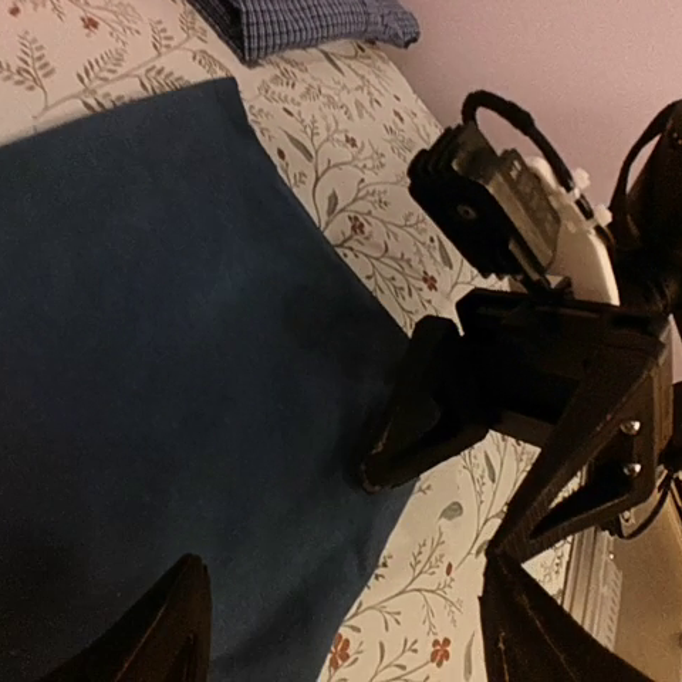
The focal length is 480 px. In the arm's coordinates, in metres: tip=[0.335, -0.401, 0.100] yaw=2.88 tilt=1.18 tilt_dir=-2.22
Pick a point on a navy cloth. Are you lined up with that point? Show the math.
Navy cloth: pixel (108, 355)
Spot straight below the gripper: (202, 584)
Gap right in the picture ~ -0.045 m
Gap up in the picture ~ 0.065 m
Picture right, in the arm's axes = (cos(yaw), sin(yaw)) = (cos(2.88), sin(2.88)) = (-0.966, 0.259)
Picture up, in the arm's axes = (-sin(yaw), cos(yaw)) = (-0.259, -0.966)
Move = gap right * picture right + gap up * picture up = -0.045 * (-0.966, 0.259) + 0.065 * (-0.259, -0.966) = (0.027, -0.074) m
Target = tip + move = (0.335, -0.401) + (0.027, -0.074) = (0.362, -0.475) m
Length of the move = sqrt(0.027**2 + (-0.074)**2) = 0.079 m
Lined up (within 0.02 m)? 0.079 >= 0.02, so no
